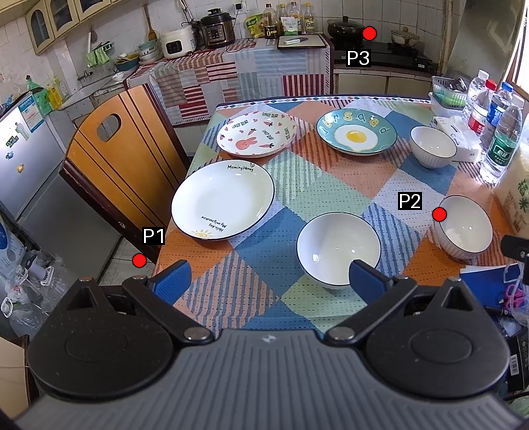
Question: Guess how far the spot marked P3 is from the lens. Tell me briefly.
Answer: That's 137.5 cm.

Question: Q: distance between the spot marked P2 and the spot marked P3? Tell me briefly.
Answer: Roughly 169.7 cm.

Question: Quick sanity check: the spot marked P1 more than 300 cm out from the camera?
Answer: No.

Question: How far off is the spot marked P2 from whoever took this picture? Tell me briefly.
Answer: Around 34.2 cm.

